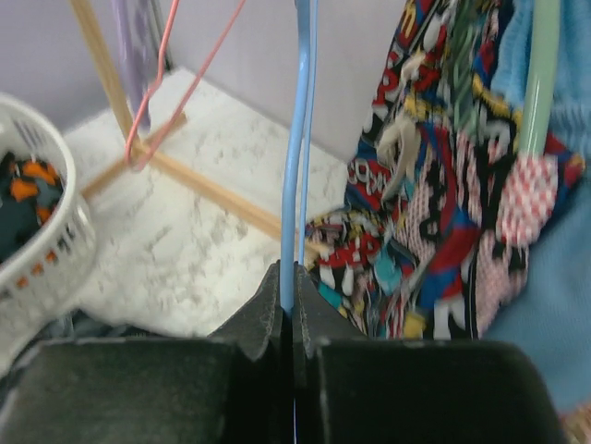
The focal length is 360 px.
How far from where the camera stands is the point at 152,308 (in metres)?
0.556

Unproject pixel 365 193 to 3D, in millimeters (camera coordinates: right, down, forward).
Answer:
(115, -47, 583)

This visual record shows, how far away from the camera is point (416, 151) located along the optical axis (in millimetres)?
322

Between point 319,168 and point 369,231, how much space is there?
225 millimetres

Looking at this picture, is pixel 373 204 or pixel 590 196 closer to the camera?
pixel 590 196

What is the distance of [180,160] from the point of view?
730 millimetres

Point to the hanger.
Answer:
(289, 166)

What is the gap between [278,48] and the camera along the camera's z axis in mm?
678

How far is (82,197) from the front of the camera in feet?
1.987

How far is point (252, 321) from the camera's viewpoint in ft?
0.289

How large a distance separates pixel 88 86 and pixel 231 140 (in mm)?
362

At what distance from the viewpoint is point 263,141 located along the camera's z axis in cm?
77.5

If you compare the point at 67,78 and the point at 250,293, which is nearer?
the point at 250,293

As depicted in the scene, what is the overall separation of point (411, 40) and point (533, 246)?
1.058 ft

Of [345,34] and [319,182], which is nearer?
[345,34]

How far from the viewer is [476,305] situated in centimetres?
19.1

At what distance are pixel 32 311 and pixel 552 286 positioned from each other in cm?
59.6

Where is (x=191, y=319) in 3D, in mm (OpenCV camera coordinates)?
(-156, 148, 551)
